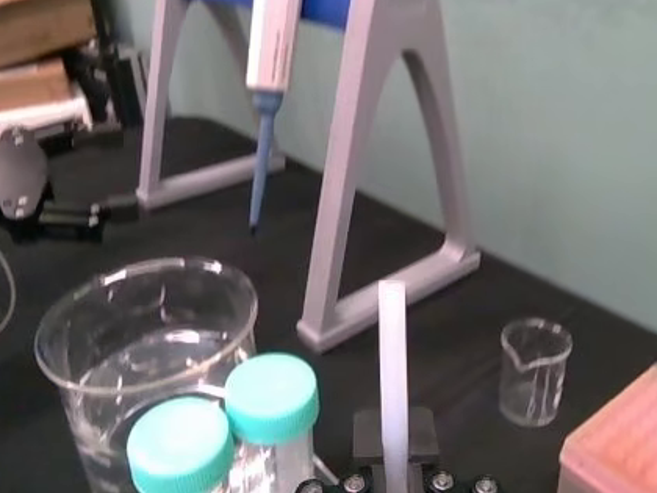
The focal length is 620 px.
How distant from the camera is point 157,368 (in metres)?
0.300

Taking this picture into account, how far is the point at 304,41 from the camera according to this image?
1046mm

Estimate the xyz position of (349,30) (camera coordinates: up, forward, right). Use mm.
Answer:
(127, 355, 12)

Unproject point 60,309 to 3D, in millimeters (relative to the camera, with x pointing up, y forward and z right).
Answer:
(-28, 284, -120)

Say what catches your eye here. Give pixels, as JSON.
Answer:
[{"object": "stirring rod", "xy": [390, 356]}]

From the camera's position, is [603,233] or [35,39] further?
[35,39]

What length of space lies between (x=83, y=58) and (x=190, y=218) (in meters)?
1.301

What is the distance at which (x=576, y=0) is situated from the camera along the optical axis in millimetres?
638

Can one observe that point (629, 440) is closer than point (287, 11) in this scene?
Yes

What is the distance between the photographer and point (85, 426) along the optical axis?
25.9 cm

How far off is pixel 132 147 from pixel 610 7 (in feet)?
1.869

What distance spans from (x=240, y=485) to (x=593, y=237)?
0.625m

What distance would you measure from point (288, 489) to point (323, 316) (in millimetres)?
183

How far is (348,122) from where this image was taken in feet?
1.209

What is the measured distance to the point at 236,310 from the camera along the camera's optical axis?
0.303 meters

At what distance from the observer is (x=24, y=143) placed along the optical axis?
415mm

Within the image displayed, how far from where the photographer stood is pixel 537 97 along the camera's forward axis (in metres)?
0.723

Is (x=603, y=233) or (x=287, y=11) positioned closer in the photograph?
(x=287, y=11)
